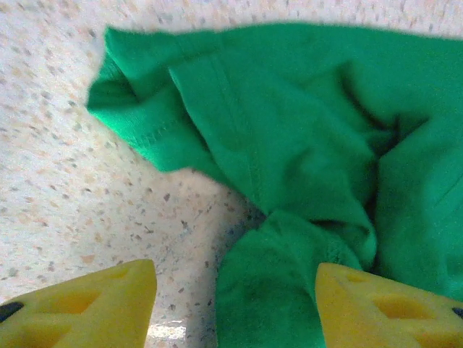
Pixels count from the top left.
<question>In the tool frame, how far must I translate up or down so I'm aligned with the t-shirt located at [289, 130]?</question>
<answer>up: 3.2 centimetres</answer>
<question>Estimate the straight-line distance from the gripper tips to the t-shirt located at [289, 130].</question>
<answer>approximately 6.8 centimetres</answer>
